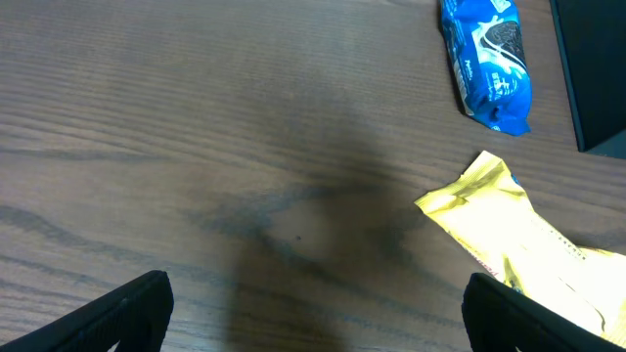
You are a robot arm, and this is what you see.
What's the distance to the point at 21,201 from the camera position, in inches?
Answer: About 8.0 inches.
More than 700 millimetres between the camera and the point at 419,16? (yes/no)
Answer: No.
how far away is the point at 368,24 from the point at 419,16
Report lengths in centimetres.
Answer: About 4.9 centimetres.
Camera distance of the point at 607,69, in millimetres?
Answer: About 222 millimetres.
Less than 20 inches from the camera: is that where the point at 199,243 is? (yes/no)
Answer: Yes.
